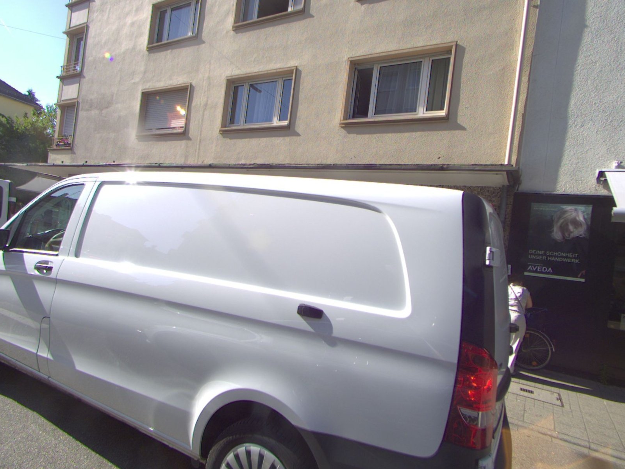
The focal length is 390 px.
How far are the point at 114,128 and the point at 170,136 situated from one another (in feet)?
9.75

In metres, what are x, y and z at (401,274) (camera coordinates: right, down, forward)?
(0.36, 0.16, 1.59)

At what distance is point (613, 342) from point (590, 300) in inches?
26.2

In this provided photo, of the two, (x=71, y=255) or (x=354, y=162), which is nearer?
(x=71, y=255)

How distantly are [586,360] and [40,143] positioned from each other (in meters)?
44.3

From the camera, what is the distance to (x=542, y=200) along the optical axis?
6643mm

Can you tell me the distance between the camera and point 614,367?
235 inches

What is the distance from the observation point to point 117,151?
1289cm

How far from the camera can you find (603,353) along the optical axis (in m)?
6.01

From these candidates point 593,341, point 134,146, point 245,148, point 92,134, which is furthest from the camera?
point 92,134

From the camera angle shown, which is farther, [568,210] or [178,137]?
[178,137]

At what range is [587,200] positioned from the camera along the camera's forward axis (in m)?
6.26

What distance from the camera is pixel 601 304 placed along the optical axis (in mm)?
6071

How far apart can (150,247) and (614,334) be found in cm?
683

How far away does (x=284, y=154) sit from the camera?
30.9 ft

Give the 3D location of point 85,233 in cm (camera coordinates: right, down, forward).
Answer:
(-164, -1, 274)

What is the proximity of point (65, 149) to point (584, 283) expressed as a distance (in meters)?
16.4

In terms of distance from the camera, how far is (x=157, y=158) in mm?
11802

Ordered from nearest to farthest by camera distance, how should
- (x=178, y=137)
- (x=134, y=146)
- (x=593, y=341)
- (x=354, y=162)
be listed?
1. (x=593, y=341)
2. (x=354, y=162)
3. (x=178, y=137)
4. (x=134, y=146)

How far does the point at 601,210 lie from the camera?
6187 mm

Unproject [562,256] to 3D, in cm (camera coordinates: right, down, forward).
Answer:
(409, 35, 640)

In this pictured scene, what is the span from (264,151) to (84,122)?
8527 mm
